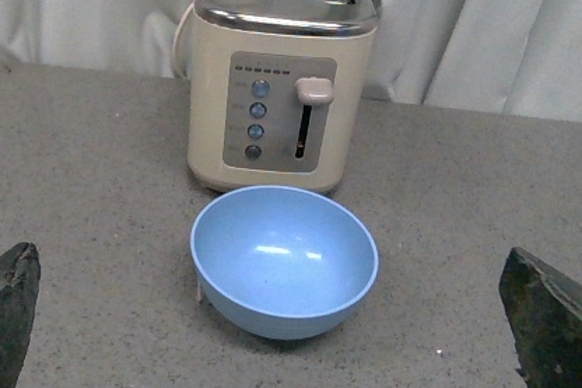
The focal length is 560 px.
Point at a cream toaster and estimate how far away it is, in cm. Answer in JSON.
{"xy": [277, 25], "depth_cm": 43.1}
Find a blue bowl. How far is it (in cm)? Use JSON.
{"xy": [287, 261], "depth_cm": 46.1}
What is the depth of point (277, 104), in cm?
46.3
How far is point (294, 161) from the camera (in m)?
0.496
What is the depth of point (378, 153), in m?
0.620
